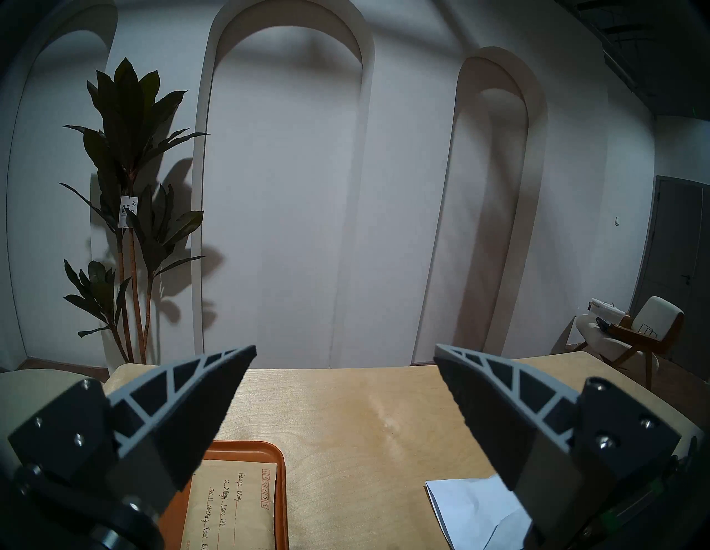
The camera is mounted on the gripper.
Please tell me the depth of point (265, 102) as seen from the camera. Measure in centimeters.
130.4 cm
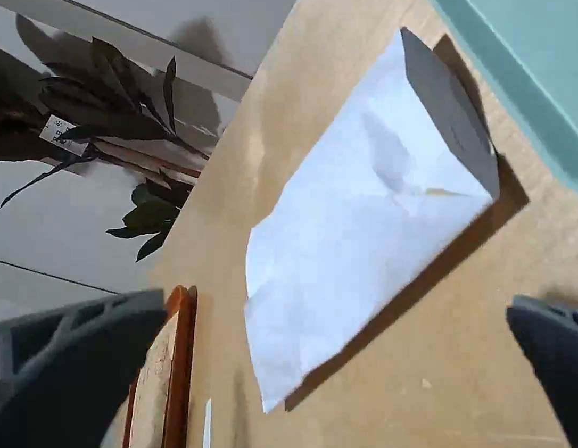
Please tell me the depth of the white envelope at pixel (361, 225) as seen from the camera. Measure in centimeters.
20.4 cm
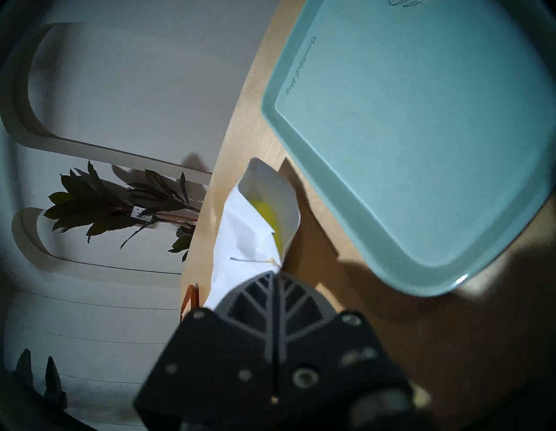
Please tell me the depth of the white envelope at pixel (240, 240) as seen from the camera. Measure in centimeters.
14.9 cm
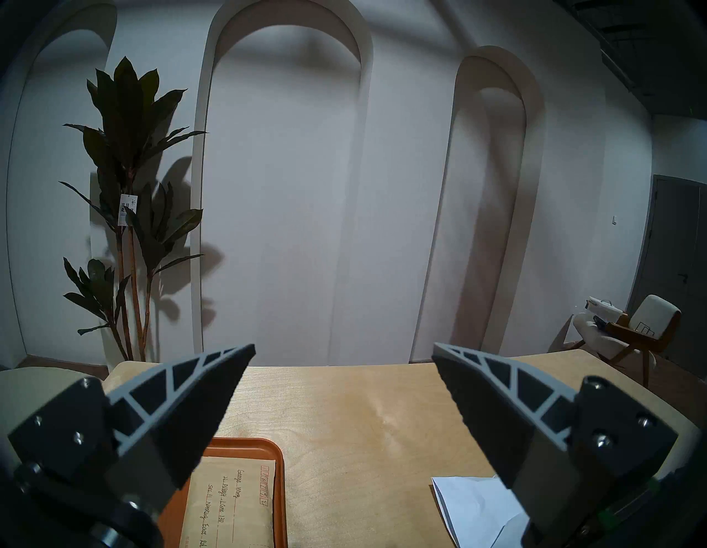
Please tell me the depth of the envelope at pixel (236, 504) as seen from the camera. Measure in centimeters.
22.9 cm
